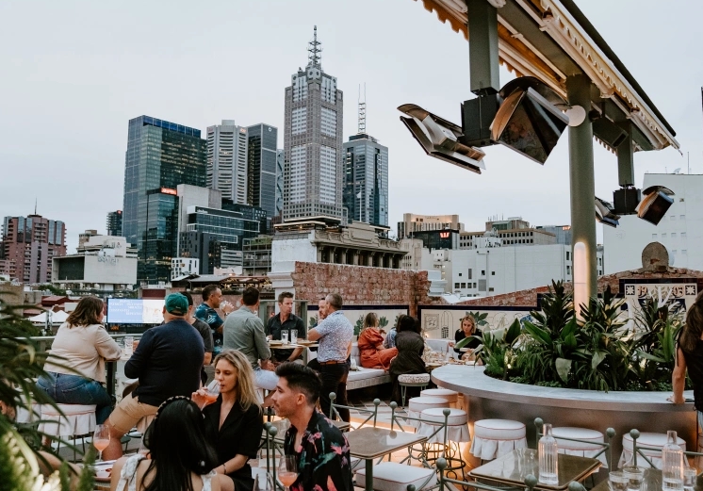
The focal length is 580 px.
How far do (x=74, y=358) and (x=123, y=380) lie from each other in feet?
6.38

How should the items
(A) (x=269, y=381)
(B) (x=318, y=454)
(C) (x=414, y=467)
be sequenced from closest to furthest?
(B) (x=318, y=454) → (C) (x=414, y=467) → (A) (x=269, y=381)

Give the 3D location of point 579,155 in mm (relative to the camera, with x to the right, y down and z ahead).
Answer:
(2529, -996, 6537)

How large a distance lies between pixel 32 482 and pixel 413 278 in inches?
612

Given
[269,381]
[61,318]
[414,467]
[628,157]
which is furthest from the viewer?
[61,318]

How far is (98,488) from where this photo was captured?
2517 millimetres

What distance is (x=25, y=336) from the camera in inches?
52.2

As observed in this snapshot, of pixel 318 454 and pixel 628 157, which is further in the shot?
pixel 628 157

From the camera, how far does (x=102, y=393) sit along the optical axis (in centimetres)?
466

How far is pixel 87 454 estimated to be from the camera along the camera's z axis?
118 centimetres

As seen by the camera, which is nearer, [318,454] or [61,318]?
[318,454]

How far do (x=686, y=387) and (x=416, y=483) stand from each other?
296cm

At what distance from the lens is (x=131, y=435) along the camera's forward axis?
181 inches

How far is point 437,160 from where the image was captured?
18.3ft

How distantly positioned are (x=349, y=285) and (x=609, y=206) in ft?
20.8

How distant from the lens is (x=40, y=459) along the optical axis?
123cm

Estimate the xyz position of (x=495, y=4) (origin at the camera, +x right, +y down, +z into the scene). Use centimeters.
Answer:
(102, -171, 414)

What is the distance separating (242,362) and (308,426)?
2.22 feet

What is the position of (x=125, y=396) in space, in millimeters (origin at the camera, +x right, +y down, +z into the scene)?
(-1815, 1213, 4576)

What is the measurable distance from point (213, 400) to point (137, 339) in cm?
354

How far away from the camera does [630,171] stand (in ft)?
26.9

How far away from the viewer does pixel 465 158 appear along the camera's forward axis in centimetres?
565

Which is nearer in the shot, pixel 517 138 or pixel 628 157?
pixel 517 138
